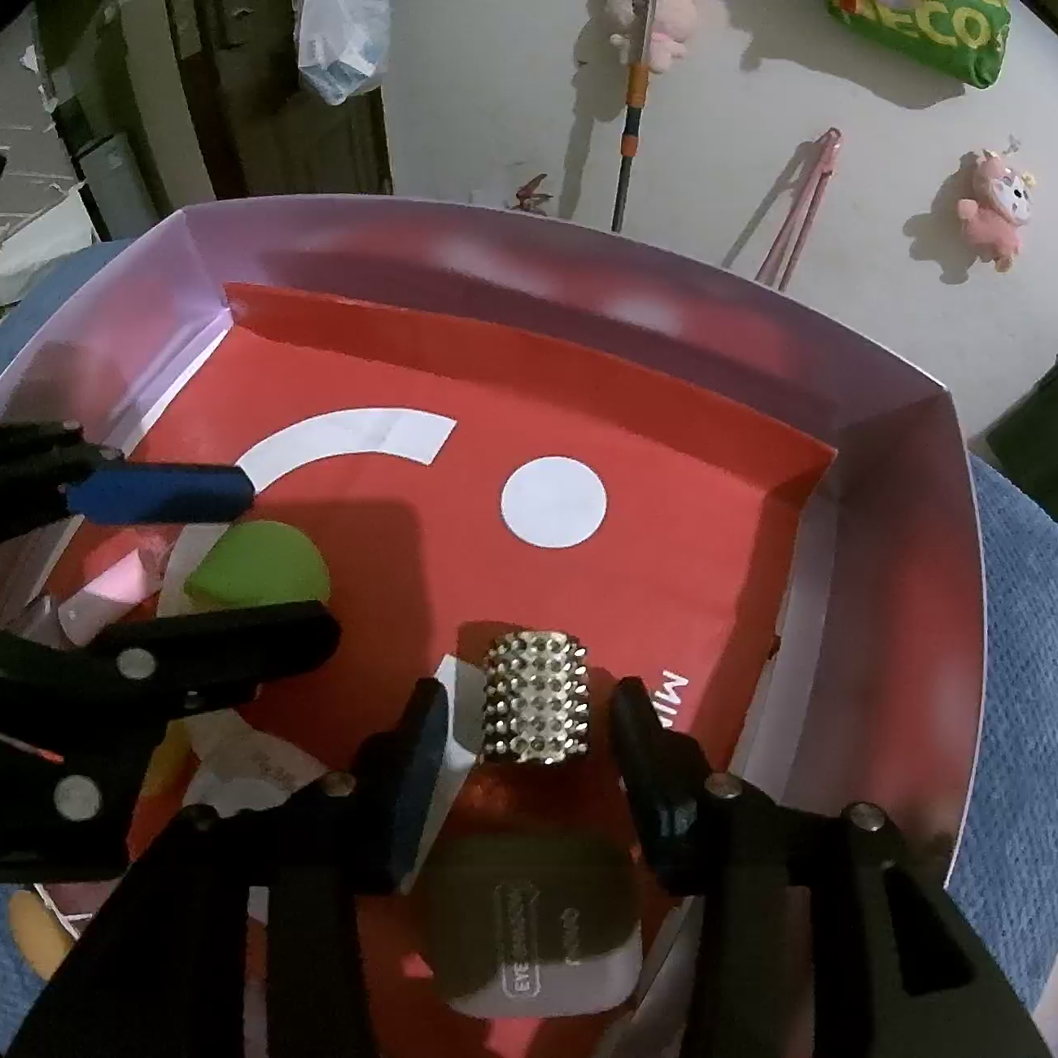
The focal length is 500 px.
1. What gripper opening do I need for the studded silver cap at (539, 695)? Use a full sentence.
The real width of the studded silver cap at (539, 695) is roughly 2.4 centimetres.
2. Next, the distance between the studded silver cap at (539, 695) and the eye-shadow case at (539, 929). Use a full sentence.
The estimated distance from the eye-shadow case at (539, 929) to the studded silver cap at (539, 695) is 5.4 centimetres.
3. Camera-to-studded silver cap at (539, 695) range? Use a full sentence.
From where the picture was taken, the studded silver cap at (539, 695) is about 10.7 centimetres away.
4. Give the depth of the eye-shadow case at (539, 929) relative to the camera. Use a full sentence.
In this image, the depth of the eye-shadow case at (539, 929) is roughly 8.7 centimetres.
